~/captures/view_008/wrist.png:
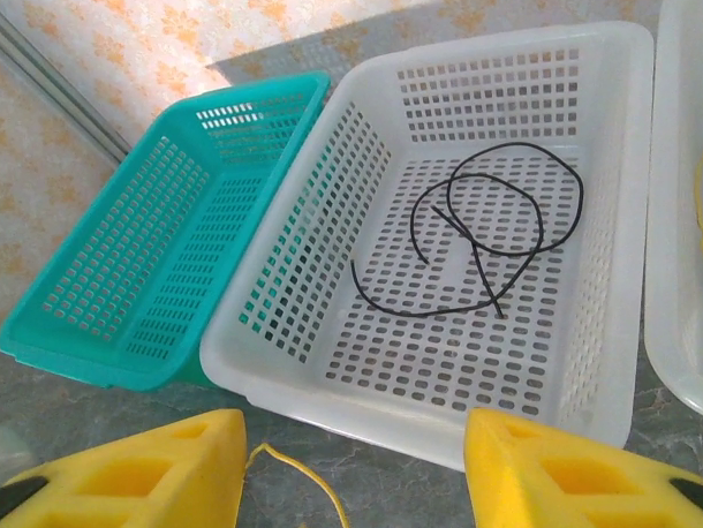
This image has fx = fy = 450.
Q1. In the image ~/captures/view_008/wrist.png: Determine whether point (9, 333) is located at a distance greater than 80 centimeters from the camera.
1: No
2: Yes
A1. 1

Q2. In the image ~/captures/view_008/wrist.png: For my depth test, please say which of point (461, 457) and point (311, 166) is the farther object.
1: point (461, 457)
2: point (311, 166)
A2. 2

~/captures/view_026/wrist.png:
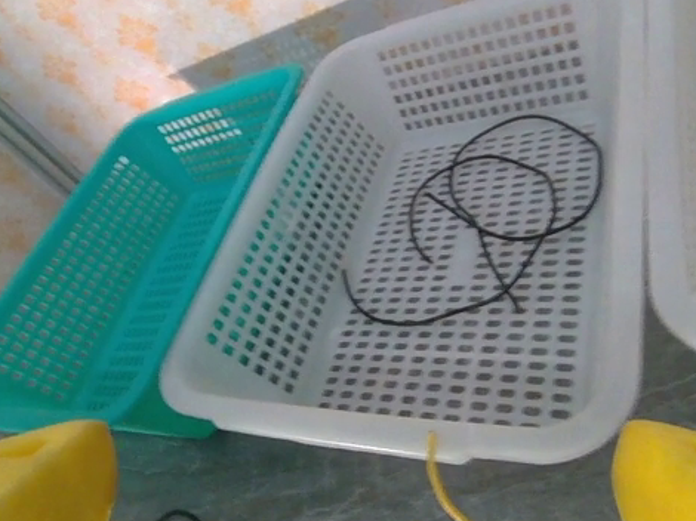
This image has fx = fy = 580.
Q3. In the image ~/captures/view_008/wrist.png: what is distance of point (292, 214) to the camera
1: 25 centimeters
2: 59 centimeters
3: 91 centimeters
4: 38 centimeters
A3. 4

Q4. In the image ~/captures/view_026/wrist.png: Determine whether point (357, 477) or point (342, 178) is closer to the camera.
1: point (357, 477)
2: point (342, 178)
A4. 1

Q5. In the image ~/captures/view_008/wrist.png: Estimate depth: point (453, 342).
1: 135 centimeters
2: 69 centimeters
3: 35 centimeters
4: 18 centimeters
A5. 3

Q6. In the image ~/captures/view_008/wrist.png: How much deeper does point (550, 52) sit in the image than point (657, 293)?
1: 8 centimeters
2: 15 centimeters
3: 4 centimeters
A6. 2

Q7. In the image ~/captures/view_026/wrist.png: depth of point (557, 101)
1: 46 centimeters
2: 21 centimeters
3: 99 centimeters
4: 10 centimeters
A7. 1

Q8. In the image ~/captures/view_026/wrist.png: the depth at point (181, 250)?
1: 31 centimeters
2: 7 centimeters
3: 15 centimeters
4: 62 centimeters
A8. 4

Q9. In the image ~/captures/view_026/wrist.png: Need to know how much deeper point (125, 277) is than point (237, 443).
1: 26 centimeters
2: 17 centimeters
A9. 2

